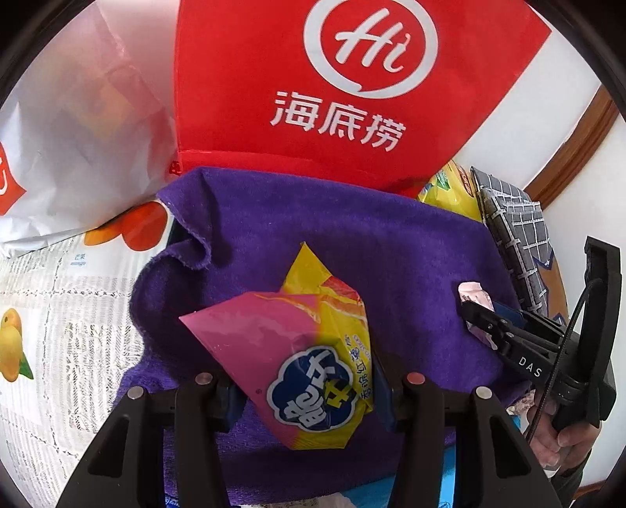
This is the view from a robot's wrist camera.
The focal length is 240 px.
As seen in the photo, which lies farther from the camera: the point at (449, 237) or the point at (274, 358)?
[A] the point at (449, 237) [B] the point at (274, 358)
A
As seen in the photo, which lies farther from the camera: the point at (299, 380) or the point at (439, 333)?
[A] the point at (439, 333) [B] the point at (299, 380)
A
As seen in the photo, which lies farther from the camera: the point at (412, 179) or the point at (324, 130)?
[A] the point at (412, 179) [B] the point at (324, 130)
A
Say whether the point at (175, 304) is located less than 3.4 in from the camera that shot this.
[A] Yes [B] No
B
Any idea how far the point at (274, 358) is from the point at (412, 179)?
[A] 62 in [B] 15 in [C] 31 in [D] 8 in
D
